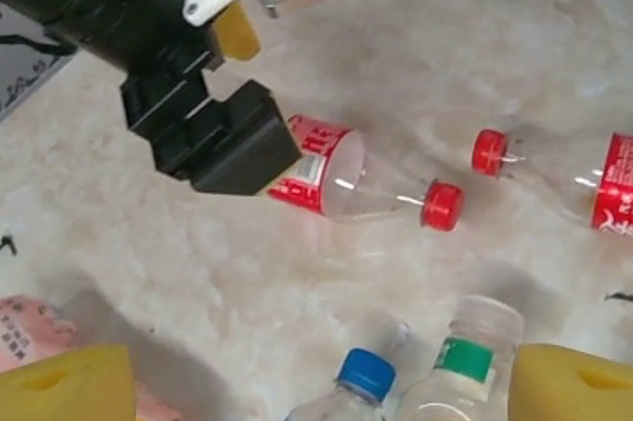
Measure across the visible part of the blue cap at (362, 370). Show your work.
Physical span ≈ 3.0 cm
Opposite edges: (343, 361), (391, 384)
Span in pixels = √((391 - 343)² + (384 - 361)²) = 53 px
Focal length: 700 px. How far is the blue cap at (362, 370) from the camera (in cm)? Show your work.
Depth = focal length × physical span / span in pixels = 700 × 3.0 / 53 = 39.6 cm
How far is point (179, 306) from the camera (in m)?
0.488
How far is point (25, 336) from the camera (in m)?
0.428
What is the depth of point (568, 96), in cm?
51.0
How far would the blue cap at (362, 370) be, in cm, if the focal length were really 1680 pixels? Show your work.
Depth = focal length × physical span / span in pixels = 1680 × 3.0 / 53 = 95.1 cm
